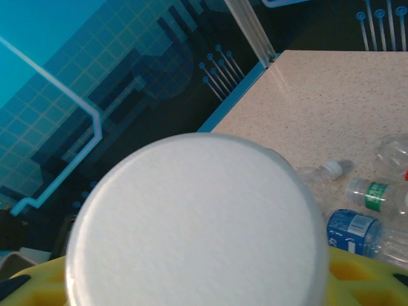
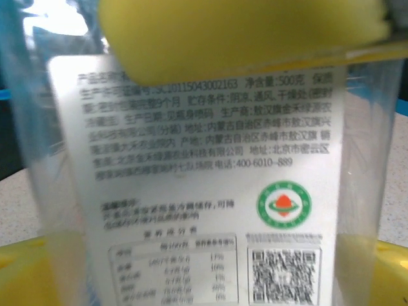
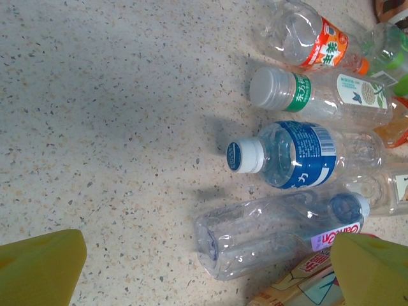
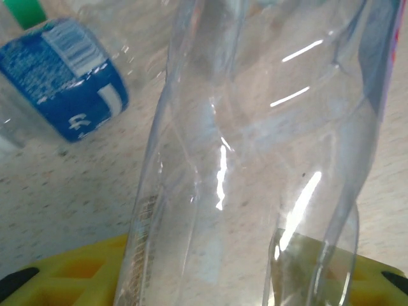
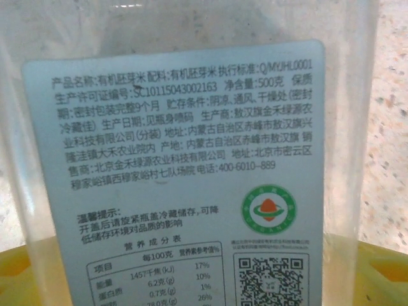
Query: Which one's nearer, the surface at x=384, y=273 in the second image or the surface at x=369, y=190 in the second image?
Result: The surface at x=384, y=273 in the second image.
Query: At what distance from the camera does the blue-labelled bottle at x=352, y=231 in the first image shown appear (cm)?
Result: Approximately 30.5cm.
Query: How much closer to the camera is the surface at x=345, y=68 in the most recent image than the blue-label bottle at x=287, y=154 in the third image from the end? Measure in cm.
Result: 9.3cm.
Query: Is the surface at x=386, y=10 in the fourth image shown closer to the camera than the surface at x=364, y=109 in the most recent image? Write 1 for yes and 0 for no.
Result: 0
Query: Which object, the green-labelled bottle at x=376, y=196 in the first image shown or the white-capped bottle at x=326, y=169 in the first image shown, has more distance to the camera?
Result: The white-capped bottle.
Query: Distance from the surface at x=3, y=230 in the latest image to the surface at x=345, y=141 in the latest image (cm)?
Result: Approximately 16.9cm.
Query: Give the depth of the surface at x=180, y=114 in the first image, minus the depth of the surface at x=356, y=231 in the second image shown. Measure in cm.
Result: 38.5cm.
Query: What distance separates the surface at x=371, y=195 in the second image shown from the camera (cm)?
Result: Approximately 40.2cm.
